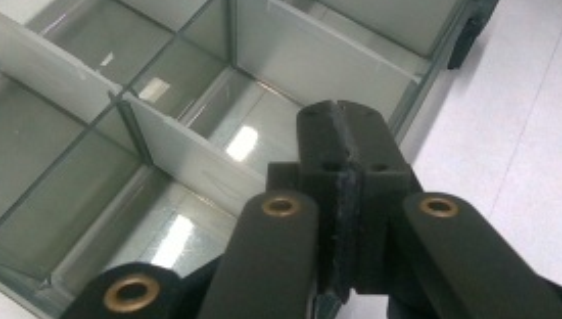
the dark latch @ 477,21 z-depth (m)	0.154
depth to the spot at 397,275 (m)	0.080
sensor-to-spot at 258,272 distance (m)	0.061
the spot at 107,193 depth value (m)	0.135
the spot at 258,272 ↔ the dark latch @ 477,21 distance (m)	0.134
